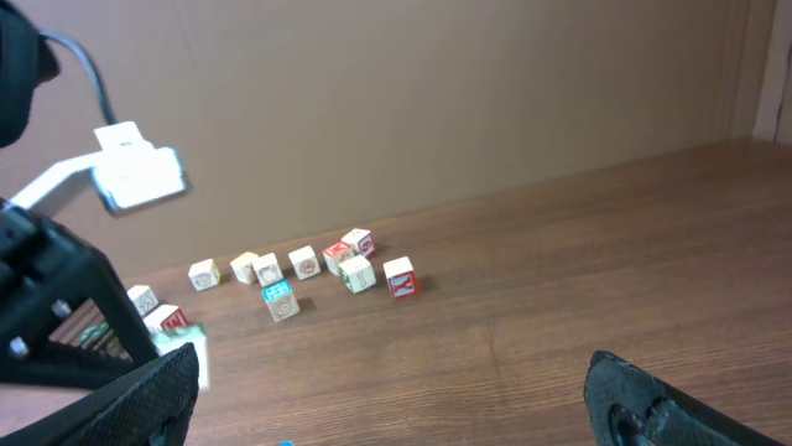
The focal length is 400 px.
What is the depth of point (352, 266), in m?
0.47
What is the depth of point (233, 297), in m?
0.53
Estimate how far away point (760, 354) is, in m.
0.28
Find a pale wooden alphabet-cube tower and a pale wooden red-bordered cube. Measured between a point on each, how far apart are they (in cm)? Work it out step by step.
Pale wooden alphabet-cube tower: at (355, 268), depth ≈ 46.3 cm
Pale wooden red-bordered cube: at (400, 274), depth ≈ 43.2 cm
Offset in the image plane ≈ 5.1 cm
Depth offset = 46.3 - 43.2 = 3.1 cm
Distance = sqrt(offset in the image plane^2 + depth offset^2) = sqrt(5.1^2 + 3.1^2) = 6.0 cm
